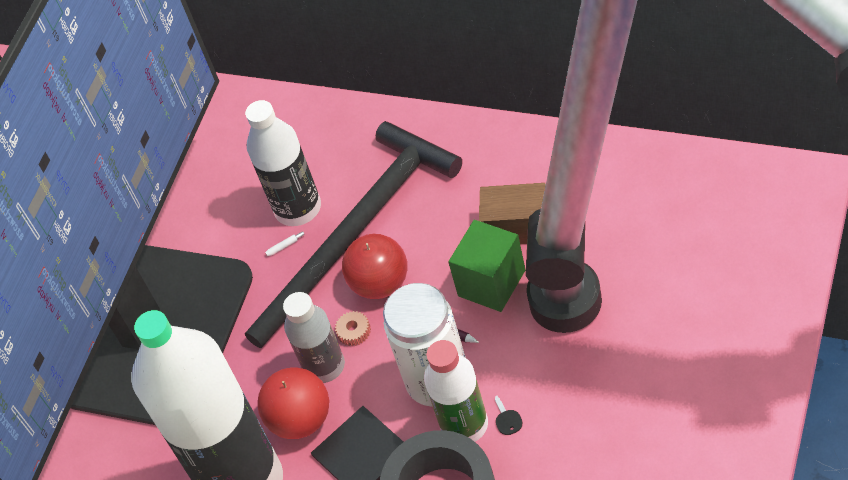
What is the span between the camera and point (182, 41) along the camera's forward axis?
1.74 m

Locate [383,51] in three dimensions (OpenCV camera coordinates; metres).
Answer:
(-0.055, -0.258, 2.164)

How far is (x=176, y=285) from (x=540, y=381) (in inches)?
17.40

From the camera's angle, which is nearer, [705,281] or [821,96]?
[705,281]

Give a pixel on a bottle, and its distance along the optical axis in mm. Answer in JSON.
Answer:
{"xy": [454, 391], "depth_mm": 1560}

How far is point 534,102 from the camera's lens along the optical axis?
84.87 inches

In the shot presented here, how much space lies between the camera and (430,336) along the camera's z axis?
156.7 cm

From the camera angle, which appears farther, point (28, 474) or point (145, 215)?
point (145, 215)

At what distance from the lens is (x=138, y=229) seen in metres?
1.70

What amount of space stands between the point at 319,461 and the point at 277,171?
1.084ft

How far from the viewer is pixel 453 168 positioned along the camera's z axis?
1.83m

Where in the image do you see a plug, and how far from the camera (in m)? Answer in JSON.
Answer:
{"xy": [284, 244], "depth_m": 1.824}

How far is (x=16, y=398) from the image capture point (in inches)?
59.61

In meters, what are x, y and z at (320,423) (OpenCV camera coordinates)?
(-0.108, 0.192, 1.654)

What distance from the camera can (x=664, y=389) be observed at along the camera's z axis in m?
1.64

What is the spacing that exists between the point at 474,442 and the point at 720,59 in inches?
25.80

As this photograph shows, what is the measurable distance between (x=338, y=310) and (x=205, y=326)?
151 mm

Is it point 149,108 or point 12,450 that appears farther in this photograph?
point 149,108

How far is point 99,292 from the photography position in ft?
5.38
